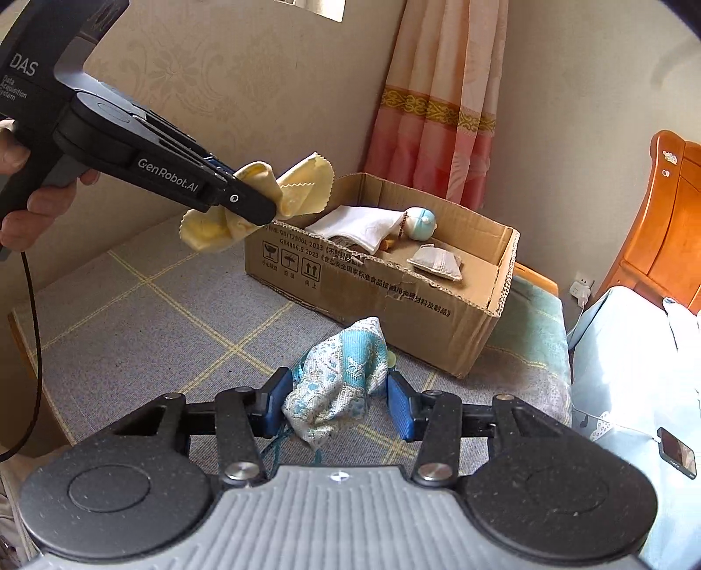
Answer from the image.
Which is further off, the point at (309, 165) or the grey blanket at (131, 333)? Answer in a sentence. Answer: It's the grey blanket at (131, 333).
Which is further off, the point at (469, 283) or the point at (564, 280)? Answer in a sentence. Answer: It's the point at (564, 280).
Which is further off, the point at (96, 150) or the box at (394, 302)? Answer in a sentence. Answer: It's the box at (394, 302).
Which is further off, the point at (478, 432) or the point at (273, 272)? Answer in a sentence. Answer: It's the point at (273, 272).
Where along the depth axis is the point at (179, 402), counting from the camera? Tell me briefly. Answer: Maybe 0.090 m.
